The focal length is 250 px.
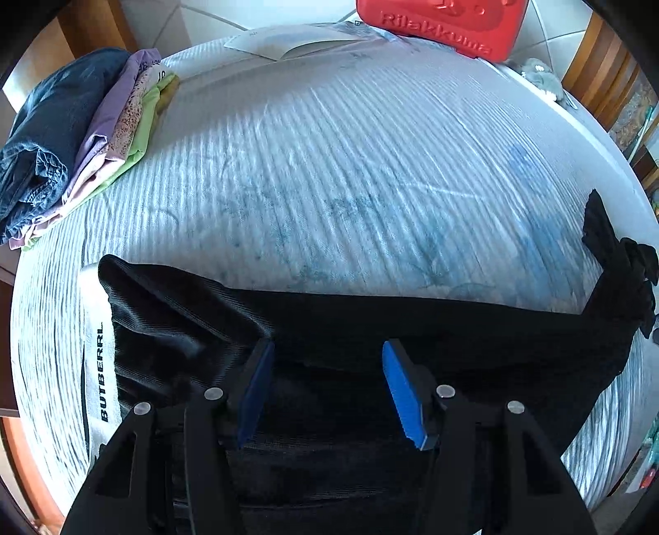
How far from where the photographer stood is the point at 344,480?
0.102 meters

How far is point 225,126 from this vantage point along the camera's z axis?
185mm

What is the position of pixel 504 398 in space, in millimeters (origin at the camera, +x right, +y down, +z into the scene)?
(105, 70, 112)

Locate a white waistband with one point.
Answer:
(96, 350)

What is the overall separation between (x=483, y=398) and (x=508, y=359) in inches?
1.12

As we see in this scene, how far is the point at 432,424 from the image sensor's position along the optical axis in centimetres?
6.4

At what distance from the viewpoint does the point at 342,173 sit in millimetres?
163

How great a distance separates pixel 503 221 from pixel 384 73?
217 mm

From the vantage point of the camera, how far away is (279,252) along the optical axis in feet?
0.477

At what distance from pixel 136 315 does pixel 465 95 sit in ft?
1.241

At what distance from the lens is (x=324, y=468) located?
10.5 centimetres

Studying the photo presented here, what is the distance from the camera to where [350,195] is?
15.7 cm

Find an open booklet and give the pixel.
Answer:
[288, 41]

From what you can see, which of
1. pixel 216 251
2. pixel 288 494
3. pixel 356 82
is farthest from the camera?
pixel 356 82

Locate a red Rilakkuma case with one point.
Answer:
(440,20)

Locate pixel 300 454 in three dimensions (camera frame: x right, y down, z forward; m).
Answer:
(-0.014, 0.088, 0.107)

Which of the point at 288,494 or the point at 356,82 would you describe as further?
the point at 356,82

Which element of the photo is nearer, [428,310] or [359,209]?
[428,310]

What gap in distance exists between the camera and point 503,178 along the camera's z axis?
167mm

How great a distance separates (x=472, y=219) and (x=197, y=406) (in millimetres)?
185
